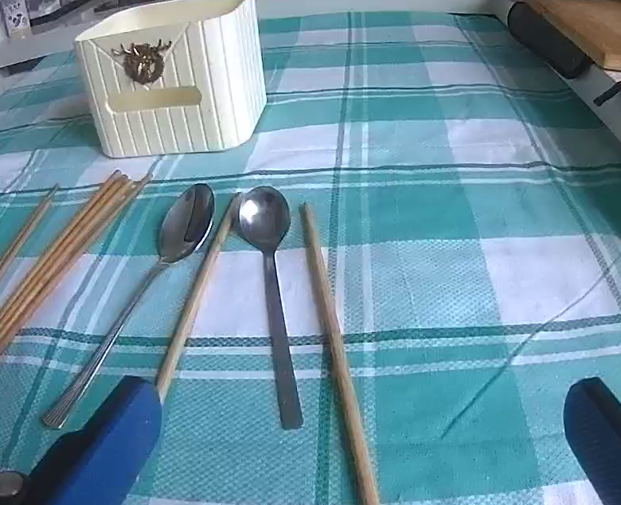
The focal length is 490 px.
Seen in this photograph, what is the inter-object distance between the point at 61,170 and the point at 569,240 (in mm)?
469

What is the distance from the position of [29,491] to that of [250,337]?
0.205 meters

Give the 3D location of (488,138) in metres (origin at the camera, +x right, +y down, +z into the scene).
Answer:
(0.161, -0.104, 0.418)

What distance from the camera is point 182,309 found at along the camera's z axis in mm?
296

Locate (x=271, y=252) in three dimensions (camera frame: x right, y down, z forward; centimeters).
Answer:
(-2.7, 0.0, 32.9)

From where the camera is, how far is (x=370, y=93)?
516 mm

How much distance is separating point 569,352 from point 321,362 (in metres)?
0.136

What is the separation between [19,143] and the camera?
52.5 cm

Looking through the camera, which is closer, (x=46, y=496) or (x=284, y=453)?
(x=46, y=496)

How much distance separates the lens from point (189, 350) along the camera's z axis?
0.270 m

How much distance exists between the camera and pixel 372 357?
0.836 ft

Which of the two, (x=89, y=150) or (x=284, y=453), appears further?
(x=89, y=150)

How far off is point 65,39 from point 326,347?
2.863 ft

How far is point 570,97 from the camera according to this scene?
478 millimetres

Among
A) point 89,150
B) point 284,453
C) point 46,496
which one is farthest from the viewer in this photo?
point 89,150

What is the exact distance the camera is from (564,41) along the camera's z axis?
1.525ft

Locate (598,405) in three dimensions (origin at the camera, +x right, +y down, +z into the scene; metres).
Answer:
(0.062, 0.034, 0.089)

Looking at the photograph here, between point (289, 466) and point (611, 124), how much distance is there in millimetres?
403

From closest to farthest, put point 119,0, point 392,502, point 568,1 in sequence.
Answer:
point 392,502, point 568,1, point 119,0

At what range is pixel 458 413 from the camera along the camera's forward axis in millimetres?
222

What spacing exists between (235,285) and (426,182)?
0.560 feet

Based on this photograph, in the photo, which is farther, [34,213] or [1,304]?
[34,213]

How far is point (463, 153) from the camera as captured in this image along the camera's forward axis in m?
0.402
